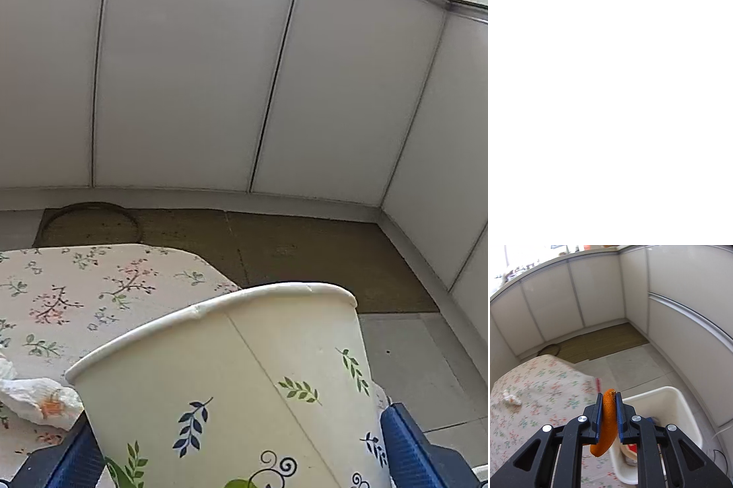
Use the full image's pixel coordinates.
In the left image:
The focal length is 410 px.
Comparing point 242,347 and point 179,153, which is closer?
point 242,347

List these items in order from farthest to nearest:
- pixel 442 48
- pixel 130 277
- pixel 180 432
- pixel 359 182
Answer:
pixel 359 182 → pixel 442 48 → pixel 130 277 → pixel 180 432

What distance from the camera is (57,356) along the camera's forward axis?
0.326 m

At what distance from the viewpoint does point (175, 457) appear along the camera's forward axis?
3.04 inches

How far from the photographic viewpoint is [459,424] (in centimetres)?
65.9

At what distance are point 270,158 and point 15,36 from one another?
68.3cm

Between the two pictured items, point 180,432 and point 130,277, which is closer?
point 180,432

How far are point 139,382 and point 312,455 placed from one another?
0.134ft

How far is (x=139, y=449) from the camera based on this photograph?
8.0cm

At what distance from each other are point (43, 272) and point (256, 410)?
0.399 metres

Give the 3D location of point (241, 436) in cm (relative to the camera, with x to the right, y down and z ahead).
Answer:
(-0.1, 3.9, 7.7)

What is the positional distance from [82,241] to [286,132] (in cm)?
55.5

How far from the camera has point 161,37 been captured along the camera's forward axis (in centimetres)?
78.6

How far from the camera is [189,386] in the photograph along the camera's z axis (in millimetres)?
80

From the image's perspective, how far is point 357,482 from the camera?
8.0cm

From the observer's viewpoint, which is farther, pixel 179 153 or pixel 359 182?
pixel 359 182

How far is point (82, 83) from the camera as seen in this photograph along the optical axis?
31.71 inches

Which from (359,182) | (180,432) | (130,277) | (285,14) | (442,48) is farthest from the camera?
(359,182)

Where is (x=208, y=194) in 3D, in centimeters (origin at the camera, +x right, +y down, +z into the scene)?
(-9.2, -13.0, 106.2)

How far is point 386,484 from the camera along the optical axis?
0.088m

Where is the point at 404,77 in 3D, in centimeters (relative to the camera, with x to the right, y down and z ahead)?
(40.4, -44.3, 93.4)

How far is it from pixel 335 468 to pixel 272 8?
0.918 m

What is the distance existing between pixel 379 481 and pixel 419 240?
3.291ft
